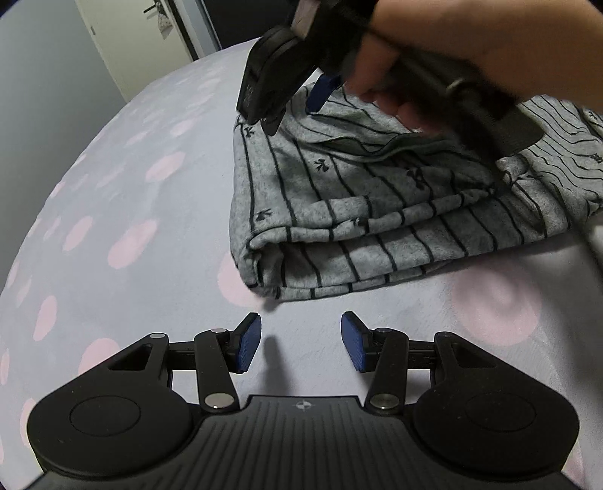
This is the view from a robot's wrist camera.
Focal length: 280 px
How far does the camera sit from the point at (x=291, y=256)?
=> 0.197 meters.
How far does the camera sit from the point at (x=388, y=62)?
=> 0.103 meters.
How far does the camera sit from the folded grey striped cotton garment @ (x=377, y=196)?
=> 0.192 meters.
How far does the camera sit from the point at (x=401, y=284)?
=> 0.181 meters.
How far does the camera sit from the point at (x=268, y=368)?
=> 0.165 meters.
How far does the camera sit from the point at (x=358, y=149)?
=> 0.228 meters.
